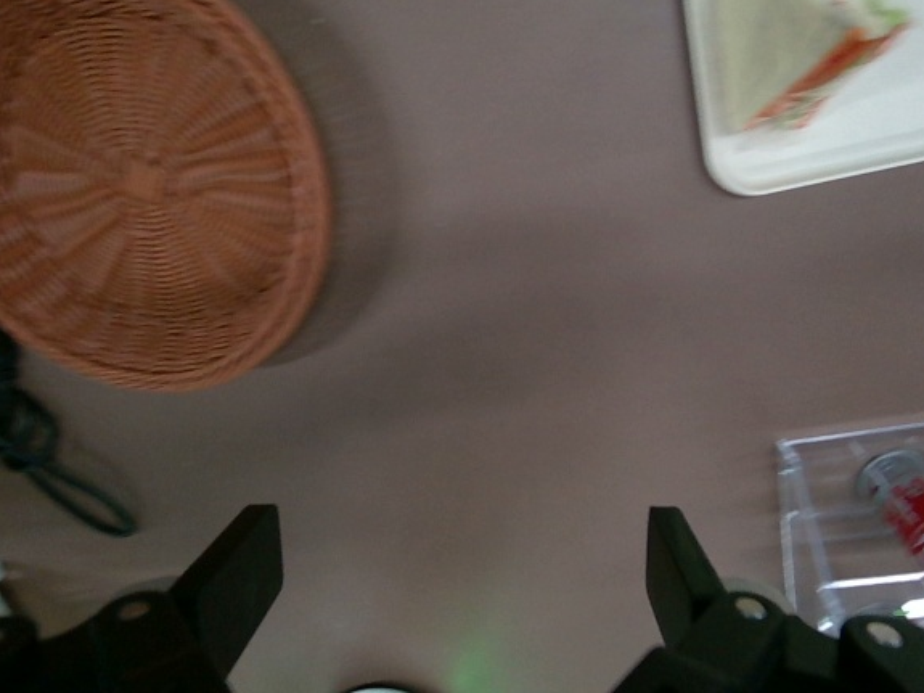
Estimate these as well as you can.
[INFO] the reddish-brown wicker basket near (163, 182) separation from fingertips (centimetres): 39.6
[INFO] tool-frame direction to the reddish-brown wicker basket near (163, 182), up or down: up
